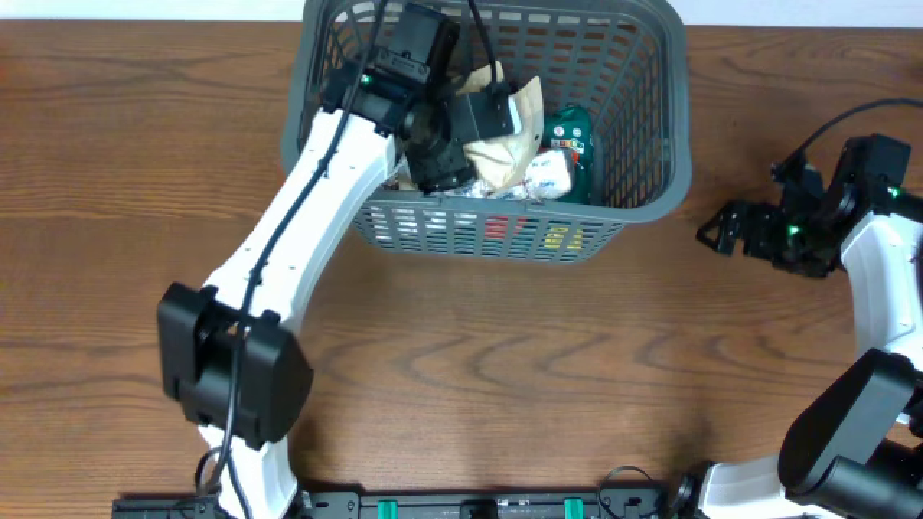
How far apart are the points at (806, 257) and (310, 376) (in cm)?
53.5
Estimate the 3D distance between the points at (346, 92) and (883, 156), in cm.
52.1
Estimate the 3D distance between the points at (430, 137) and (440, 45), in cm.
9.1
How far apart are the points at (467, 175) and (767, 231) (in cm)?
35.0
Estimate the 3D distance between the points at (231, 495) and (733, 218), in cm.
61.6
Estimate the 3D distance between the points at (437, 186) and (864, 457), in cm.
46.5
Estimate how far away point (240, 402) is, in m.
0.471
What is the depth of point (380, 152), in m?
0.516
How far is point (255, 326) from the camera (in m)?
0.439
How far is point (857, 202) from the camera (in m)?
0.594
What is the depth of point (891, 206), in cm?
57.1
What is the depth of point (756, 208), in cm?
75.2
